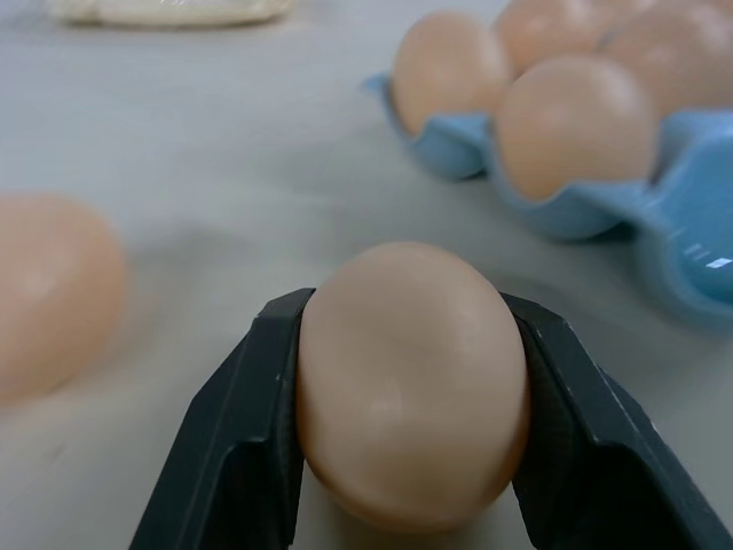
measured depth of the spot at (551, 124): 10.6 centimetres.
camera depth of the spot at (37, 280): 9.0 centimetres.
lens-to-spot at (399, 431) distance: 6.3 centimetres.
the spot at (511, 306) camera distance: 8.5 centimetres.
